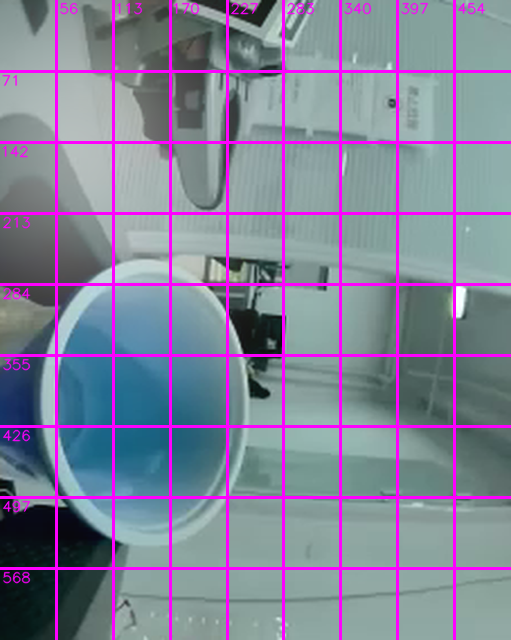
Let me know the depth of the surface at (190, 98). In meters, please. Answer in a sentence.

The surface at (190, 98) sits about 0.23 m away.

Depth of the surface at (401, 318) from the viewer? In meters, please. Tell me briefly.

Roughly 4.73 m.

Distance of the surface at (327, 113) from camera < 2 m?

yes

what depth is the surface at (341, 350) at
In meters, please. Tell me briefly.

About 4.71 m from the camera.

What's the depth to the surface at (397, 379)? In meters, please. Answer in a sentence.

It's roughly 4.51 m from the lens.

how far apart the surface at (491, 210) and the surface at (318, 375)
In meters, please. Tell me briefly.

roughly 3.79 m

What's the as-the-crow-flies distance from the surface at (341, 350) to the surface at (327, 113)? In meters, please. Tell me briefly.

Roughly 3.84 m.

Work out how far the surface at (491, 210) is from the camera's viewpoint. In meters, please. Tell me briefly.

Looks like 1.12 m.

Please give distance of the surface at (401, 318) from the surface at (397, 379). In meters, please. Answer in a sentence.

My estimate is 0.90 m.

